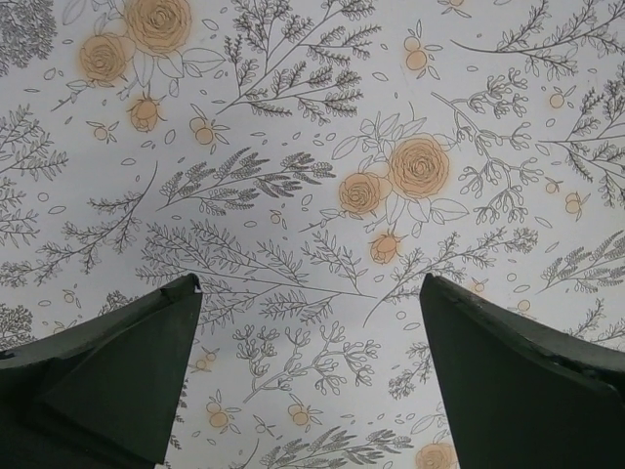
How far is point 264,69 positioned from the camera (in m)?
0.231

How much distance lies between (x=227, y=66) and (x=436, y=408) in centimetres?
26.8

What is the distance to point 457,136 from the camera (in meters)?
0.241

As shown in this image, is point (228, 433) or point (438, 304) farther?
point (228, 433)

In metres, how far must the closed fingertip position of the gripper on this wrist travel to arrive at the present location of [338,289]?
0.108

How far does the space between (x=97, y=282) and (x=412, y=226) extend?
210 mm

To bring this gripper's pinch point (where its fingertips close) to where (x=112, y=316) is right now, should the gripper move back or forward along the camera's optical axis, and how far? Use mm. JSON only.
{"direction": "back", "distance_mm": 49}

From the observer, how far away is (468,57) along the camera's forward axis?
23.4 cm

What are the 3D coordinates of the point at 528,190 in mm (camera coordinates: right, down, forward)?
(140, -33, 248)

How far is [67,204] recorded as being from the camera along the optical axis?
24.1cm

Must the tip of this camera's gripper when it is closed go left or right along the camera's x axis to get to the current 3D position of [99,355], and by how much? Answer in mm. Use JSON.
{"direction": "left", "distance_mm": 44}

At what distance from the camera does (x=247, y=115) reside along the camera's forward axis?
0.772 feet

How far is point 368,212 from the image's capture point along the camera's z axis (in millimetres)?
248

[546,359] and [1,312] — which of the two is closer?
[546,359]

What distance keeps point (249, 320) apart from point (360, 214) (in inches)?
4.03

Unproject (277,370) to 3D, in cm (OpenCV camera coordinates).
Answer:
(-2.6, 8.9, 26.3)

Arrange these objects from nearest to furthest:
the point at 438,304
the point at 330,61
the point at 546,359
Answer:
the point at 546,359 → the point at 438,304 → the point at 330,61

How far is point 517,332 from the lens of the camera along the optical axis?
8.6cm

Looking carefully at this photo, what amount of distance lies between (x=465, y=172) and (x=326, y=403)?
0.182 metres

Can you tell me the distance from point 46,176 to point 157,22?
0.383ft

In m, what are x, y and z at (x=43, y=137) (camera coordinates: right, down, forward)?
(-0.167, -0.064, 0.233)

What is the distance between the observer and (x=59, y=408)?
68mm

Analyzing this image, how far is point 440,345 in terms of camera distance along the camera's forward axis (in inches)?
4.96

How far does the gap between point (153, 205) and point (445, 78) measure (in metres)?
0.199

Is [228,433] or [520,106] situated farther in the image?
[228,433]

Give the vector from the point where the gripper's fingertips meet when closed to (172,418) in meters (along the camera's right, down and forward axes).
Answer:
(-0.044, 0.040, -0.028)

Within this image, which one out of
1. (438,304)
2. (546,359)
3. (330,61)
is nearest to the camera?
(546,359)
